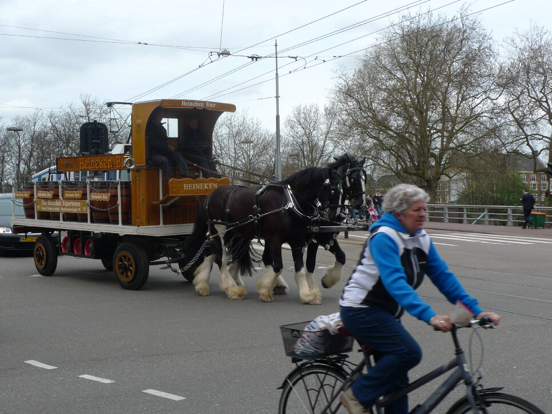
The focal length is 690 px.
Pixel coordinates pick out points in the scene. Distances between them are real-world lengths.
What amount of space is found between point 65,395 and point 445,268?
328 cm

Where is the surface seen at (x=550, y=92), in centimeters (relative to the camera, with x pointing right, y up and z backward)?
(1433, 600, -3613)

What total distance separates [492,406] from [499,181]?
119 ft

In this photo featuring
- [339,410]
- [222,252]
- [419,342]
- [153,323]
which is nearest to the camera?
[339,410]

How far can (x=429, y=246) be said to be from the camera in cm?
366

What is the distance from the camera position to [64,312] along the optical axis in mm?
9341

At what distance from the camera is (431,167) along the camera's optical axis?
38582mm

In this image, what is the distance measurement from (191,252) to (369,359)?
753 cm

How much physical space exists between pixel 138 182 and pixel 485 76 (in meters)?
28.5

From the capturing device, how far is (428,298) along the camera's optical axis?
10.3m

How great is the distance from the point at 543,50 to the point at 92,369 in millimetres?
35013

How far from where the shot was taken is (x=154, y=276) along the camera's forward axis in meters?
13.5

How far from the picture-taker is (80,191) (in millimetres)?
12406

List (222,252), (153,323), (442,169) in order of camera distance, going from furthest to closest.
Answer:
(442,169) > (222,252) > (153,323)

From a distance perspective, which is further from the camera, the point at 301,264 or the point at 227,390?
the point at 301,264

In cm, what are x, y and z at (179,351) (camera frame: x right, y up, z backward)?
(-96, -145, -690)

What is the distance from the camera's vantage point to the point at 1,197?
1948 centimetres

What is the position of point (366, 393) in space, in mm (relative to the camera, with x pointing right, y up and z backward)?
(463, -955, -3541)

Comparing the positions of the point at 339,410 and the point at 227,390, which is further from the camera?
the point at 227,390

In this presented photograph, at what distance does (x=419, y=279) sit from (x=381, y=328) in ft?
1.22

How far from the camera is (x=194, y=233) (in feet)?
35.8

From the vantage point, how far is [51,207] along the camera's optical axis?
13.3m

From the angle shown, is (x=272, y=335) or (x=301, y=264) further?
(x=301, y=264)
